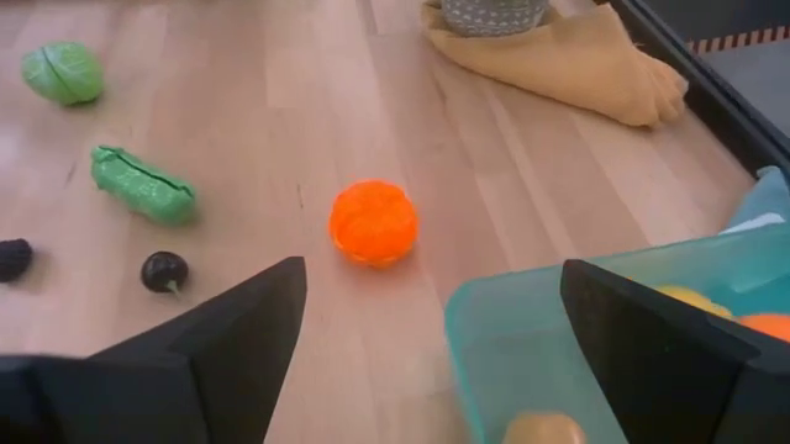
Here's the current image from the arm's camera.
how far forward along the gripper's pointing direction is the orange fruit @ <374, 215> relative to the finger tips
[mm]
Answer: Still 116 mm.
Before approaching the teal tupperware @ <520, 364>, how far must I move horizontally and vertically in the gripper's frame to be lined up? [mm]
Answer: Move 57 mm to the right and 93 mm down.
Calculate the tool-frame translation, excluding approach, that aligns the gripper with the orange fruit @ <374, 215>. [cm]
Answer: To line the gripper up with the orange fruit @ <374, 215> in its own frame, it should move 2.2 cm to the left and 2.2 cm down.
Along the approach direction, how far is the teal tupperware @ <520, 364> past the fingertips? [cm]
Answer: 7.7 cm along the approach axis.
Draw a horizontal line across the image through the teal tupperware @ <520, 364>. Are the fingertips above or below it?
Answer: The fingertips appear above the teal tupperware @ <520, 364> in the image.
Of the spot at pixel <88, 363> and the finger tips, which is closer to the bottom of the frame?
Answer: The spot at pixel <88, 363> is closer to the bottom edge than the finger tips.
